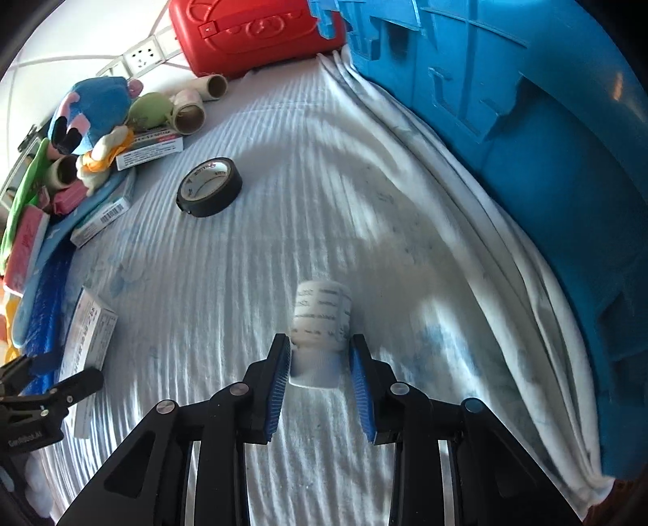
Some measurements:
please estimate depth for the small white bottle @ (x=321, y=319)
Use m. 0.118 m
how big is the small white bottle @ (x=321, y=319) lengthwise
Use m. 0.054 m
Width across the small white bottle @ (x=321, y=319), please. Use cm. 3.0 cm
